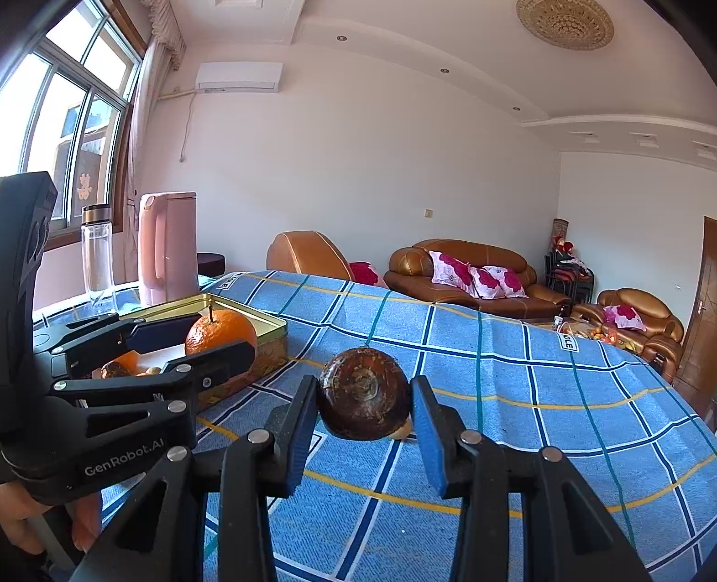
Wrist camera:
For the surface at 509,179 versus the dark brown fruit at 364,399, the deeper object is the surface at 509,179.
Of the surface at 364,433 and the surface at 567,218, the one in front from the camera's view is the surface at 364,433.
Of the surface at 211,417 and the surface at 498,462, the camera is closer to the surface at 498,462.
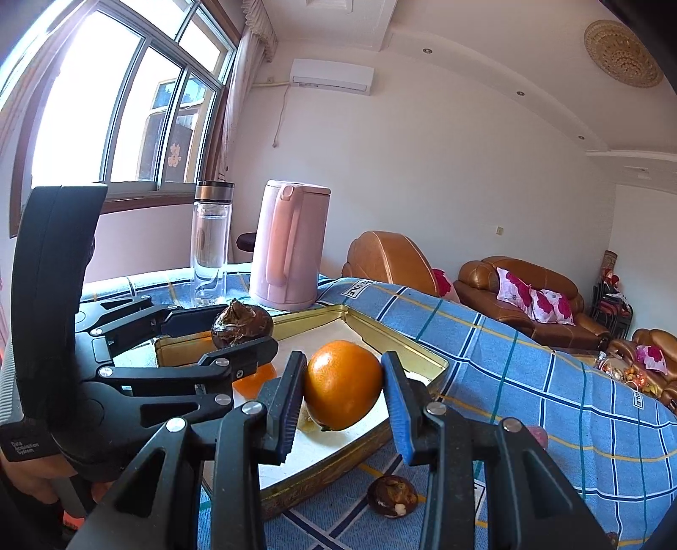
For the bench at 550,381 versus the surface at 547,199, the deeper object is the surface at 547,199.
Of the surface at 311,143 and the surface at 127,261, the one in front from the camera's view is the surface at 127,261.
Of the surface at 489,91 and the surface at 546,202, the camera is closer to the surface at 489,91.
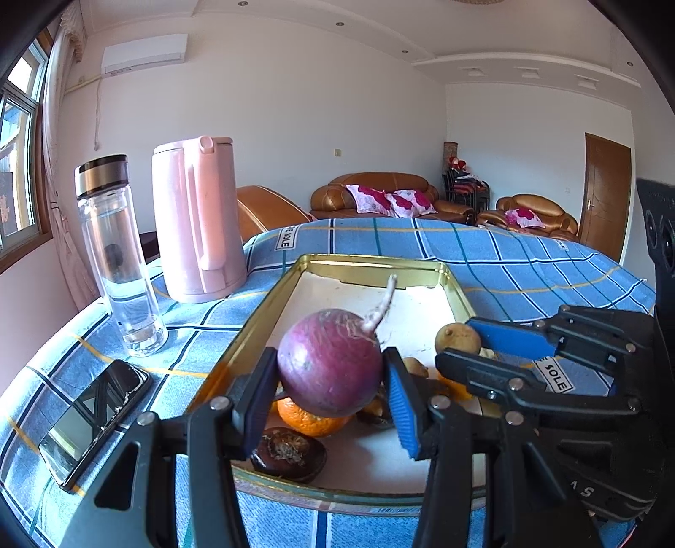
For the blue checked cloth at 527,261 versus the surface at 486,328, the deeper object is the blue checked cloth at 527,261.
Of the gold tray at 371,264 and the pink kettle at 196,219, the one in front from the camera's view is the pink kettle.
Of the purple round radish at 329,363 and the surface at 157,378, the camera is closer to the purple round radish at 329,363.
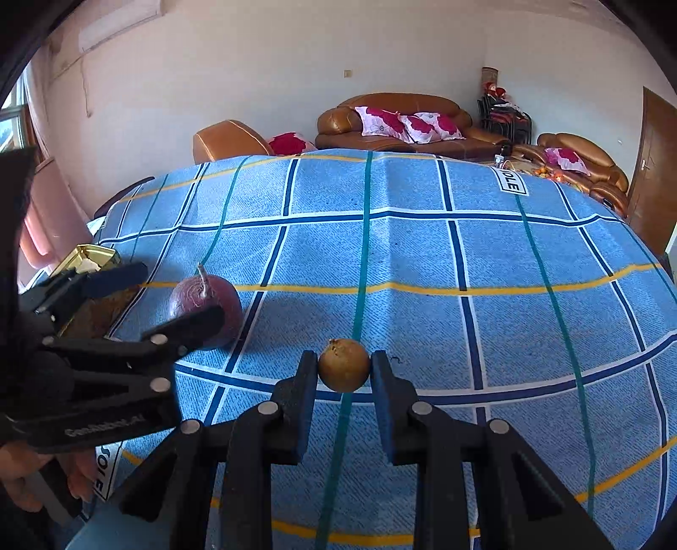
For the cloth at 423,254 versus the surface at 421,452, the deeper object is the cloth at 423,254.
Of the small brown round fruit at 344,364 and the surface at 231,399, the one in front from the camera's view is the small brown round fruit at 344,364.
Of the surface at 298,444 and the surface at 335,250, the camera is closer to the surface at 298,444.
